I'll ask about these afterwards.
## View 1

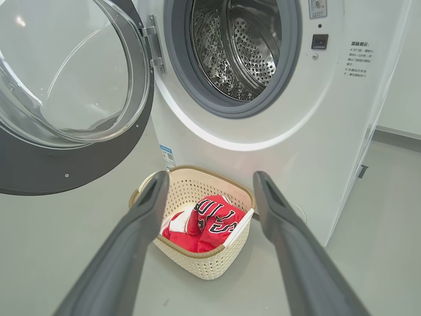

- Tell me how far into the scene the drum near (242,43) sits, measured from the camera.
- 41.0cm
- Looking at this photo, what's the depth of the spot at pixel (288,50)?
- 35.3cm
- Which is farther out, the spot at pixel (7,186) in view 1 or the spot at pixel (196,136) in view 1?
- the spot at pixel (196,136) in view 1
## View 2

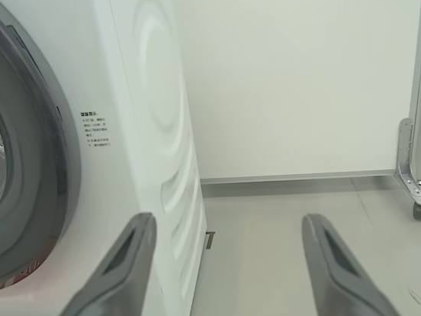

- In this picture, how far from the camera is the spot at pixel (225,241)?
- 89.1cm
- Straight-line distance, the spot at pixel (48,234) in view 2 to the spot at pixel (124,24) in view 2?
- 26.6cm
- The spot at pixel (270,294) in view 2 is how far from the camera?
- 67.6cm
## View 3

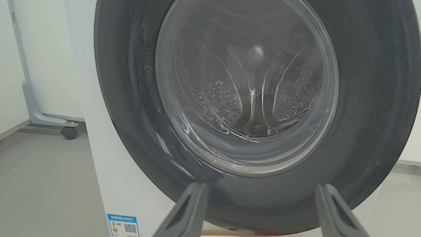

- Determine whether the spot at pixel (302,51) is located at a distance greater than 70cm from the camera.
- no
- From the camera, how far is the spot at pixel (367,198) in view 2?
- 93.7cm
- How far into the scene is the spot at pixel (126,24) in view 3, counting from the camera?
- 42.7cm
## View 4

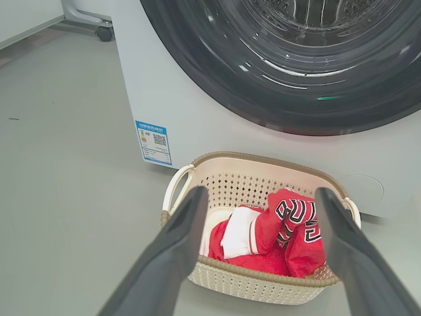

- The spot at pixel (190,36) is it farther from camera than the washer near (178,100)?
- no
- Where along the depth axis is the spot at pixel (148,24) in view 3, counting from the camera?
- 43.5cm
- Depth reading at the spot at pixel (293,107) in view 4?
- 37.5cm
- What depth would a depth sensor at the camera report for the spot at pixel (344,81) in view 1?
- 31.3cm
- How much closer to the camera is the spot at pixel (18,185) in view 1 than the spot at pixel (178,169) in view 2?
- 41.2cm
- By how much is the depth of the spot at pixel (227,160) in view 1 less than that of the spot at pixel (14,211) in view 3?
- 23.5cm
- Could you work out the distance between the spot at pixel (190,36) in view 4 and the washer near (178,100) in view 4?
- 12.3cm
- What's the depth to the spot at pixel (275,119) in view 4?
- 40.3cm
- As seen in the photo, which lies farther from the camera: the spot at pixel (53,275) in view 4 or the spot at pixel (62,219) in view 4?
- the spot at pixel (62,219) in view 4
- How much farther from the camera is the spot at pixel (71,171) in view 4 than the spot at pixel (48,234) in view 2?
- 10.7cm
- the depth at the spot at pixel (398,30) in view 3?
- 26.4cm
